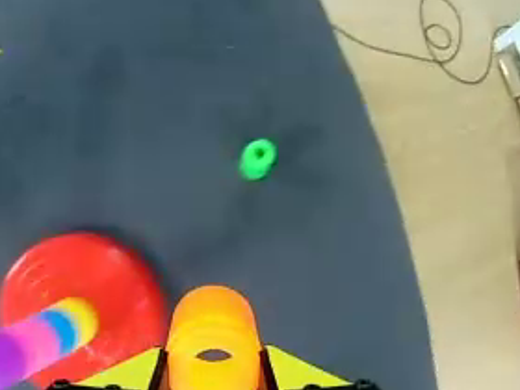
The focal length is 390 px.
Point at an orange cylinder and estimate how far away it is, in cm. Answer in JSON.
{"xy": [214, 344], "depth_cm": 11.0}
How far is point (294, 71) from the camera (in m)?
0.39
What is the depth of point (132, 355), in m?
0.34
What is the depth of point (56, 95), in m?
0.39
